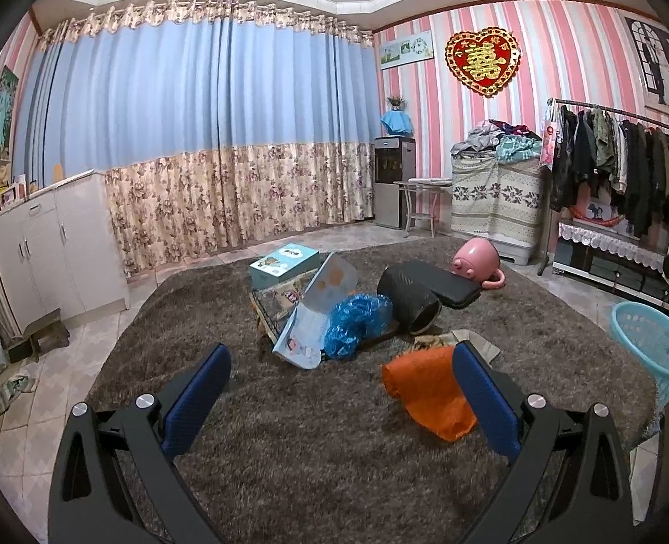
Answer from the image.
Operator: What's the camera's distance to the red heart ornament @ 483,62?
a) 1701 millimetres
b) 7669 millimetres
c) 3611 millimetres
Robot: a)
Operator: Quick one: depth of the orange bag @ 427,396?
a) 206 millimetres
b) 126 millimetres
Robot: a)
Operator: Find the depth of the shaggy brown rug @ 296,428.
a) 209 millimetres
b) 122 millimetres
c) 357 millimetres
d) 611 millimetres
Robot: a)
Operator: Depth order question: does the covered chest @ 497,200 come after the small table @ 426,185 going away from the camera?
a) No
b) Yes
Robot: a)
